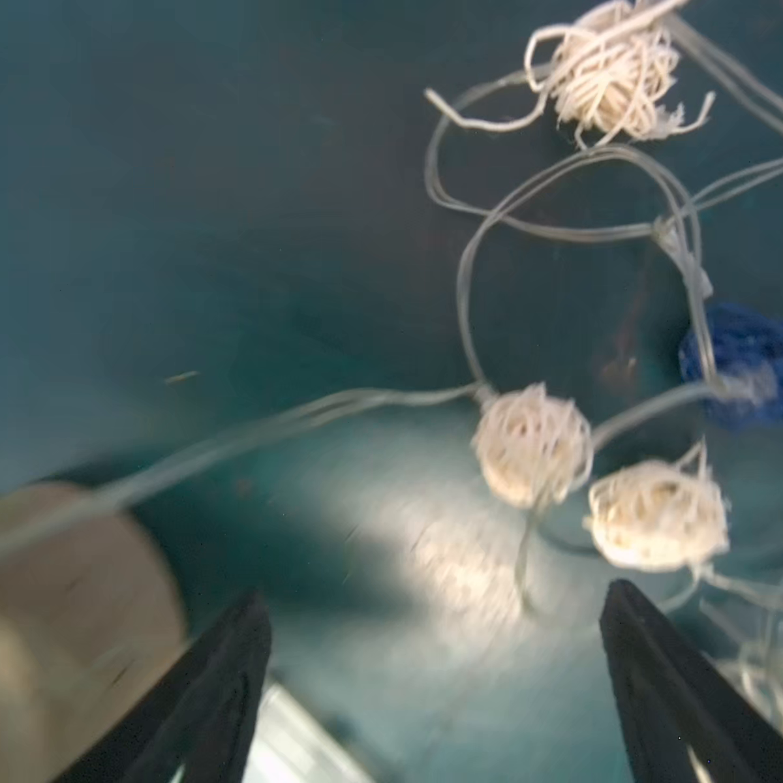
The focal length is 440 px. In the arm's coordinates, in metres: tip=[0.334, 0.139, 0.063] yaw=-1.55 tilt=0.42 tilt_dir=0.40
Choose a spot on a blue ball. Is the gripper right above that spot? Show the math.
Blue ball: at (753, 340)
Where the gripper would land: (468, 519)
Offset right in the image: about 0.077 m
Offset up in the image: about 0.056 m
Image right, in the arm's axes = (cos(yaw), sin(yaw)) = (cos(-1.55), sin(-1.55)) = (0.021, -1.000)
Image up, in the arm's axes = (-sin(yaw), cos(yaw)) = (1.000, 0.021)
Move = offset right * image right + offset up * image up = 0.077 * (0.021, -1.000) + 0.056 * (1.000, 0.021) = (0.058, -0.076) m
New position = tip + move = (0.334, 0.139) + (0.058, -0.076) = (0.392, 0.063) m
Distance to move = sqrt(0.058^2 + (-0.076)^2) = 0.096 m
Lined up (within 0.02 m)? 0.096 >= 0.02, so no
